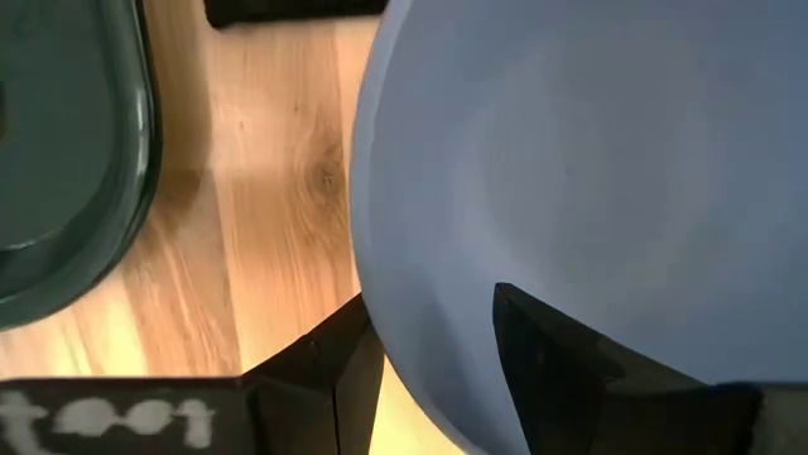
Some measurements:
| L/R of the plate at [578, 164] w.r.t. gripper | right |
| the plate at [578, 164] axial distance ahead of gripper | 46 millimetres |
